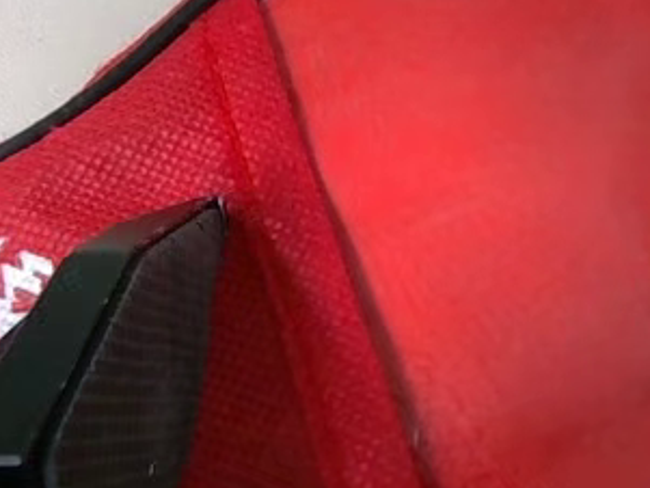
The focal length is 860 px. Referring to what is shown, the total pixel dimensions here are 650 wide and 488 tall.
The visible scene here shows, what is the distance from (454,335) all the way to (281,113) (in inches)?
1.38

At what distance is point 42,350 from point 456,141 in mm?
55

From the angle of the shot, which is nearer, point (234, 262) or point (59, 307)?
point (59, 307)

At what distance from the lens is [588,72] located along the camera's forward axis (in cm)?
10.5

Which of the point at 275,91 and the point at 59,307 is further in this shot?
the point at 275,91

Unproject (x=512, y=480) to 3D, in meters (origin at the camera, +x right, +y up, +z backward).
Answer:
(0.020, -0.025, -0.093)

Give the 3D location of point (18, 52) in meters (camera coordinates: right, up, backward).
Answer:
(-0.057, 0.036, -0.162)

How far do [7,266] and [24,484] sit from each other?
51 millimetres

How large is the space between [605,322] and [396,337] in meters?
0.02

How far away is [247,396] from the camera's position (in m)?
0.10

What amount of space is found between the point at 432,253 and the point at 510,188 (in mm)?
12

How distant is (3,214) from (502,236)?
0.06 m

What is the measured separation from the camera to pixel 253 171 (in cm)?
10.7

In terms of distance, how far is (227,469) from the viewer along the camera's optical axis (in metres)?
0.10

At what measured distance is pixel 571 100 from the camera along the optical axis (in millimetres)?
104

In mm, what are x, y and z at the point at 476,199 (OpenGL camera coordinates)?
(18, 5, -102)

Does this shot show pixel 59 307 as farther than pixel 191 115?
No

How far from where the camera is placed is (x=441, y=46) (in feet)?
0.35

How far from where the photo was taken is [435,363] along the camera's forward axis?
0.318 feet

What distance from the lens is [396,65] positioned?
0.11 meters

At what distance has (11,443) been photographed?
65mm
